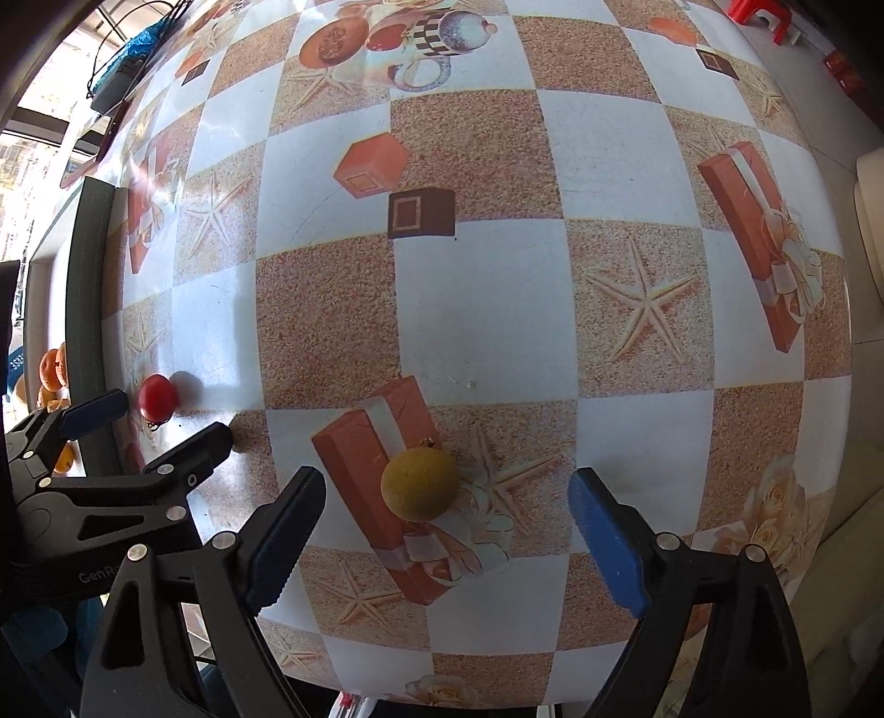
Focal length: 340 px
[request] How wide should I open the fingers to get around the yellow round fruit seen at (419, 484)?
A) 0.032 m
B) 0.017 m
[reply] A) 0.032 m
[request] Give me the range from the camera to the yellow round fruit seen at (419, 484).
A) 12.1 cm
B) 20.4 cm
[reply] A) 12.1 cm
